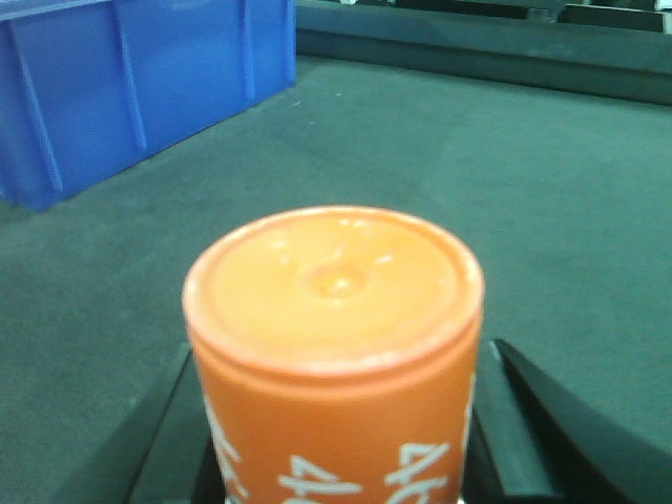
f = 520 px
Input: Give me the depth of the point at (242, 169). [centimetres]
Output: 53.2cm
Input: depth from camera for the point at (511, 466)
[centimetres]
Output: 7.2cm
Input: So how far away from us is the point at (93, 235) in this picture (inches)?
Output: 16.6in
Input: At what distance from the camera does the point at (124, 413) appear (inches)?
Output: 10.9in
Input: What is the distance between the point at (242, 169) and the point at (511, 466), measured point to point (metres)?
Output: 0.485m
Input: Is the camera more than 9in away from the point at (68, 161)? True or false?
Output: true
